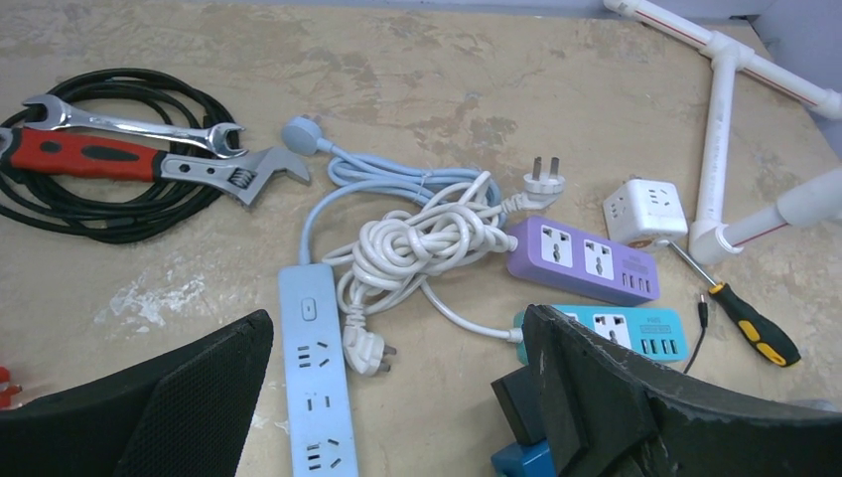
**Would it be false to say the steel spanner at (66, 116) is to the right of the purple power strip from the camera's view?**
yes

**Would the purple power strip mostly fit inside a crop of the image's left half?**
no

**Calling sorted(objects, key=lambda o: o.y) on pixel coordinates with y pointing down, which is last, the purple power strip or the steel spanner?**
the purple power strip

